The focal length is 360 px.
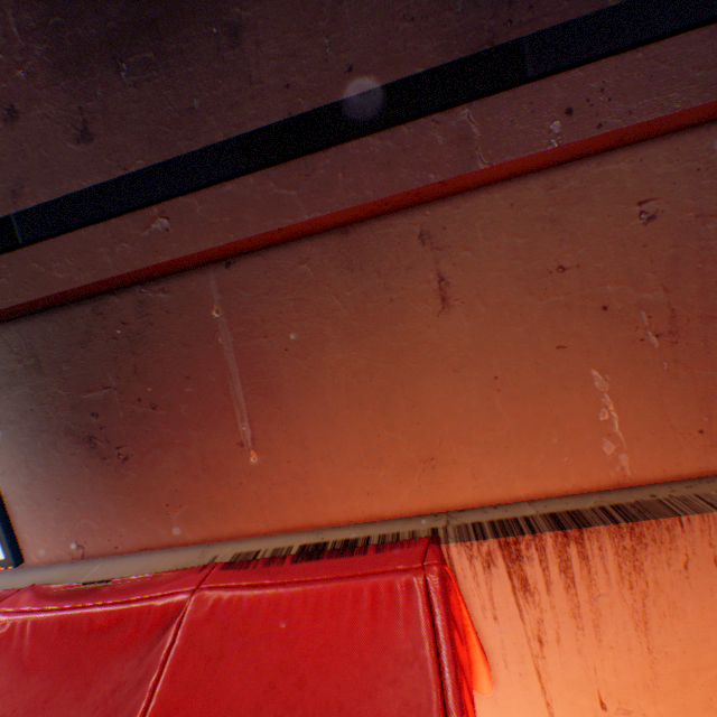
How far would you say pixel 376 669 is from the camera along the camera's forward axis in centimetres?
137

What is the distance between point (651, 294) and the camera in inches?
67.4

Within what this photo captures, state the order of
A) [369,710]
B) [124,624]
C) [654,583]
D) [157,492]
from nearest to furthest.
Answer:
[369,710]
[654,583]
[124,624]
[157,492]

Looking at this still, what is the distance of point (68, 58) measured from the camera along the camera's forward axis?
1676 millimetres

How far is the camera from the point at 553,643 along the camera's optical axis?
1.73 metres

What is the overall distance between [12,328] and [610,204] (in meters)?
3.44

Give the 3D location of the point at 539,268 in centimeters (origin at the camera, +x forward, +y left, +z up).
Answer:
(177, -89, 44)

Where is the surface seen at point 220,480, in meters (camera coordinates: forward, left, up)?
(2.19, 0.84, -0.74)

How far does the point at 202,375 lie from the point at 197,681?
1406mm

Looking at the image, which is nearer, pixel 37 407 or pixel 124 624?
pixel 124 624

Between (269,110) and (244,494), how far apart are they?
2032mm

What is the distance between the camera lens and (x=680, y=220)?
65.1 inches

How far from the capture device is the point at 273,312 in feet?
6.54

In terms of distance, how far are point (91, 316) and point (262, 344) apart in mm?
1091

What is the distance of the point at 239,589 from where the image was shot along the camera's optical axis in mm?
1719

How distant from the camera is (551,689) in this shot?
5.77ft

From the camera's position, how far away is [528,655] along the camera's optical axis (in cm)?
175

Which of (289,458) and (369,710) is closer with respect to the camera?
(369,710)

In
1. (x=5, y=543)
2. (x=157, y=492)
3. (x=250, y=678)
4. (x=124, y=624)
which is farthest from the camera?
(x=5, y=543)

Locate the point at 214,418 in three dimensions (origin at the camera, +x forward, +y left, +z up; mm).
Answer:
(2137, 858, -357)

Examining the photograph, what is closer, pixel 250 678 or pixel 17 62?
pixel 250 678

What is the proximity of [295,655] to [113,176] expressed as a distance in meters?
2.31

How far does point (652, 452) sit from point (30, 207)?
3370 mm
